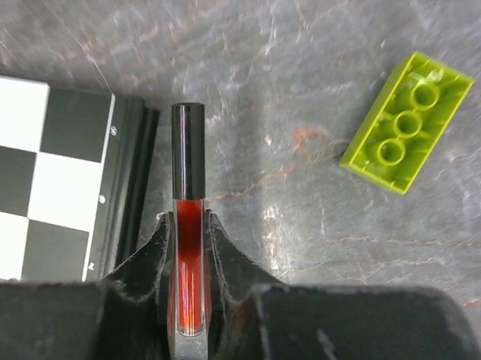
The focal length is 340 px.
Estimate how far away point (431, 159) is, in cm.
18.8
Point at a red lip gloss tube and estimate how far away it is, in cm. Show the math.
Location: (190, 288)
Endpoints: (190, 103), (190, 336)
Span in pixels = 336 - 103 = 233 px
Actual span ≈ 9.8 cm
Distance = focal length * actual span / span in pixels = 340 * 9.8 / 233 = 14.3 cm
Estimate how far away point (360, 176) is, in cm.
18.7
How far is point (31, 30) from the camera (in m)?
0.213
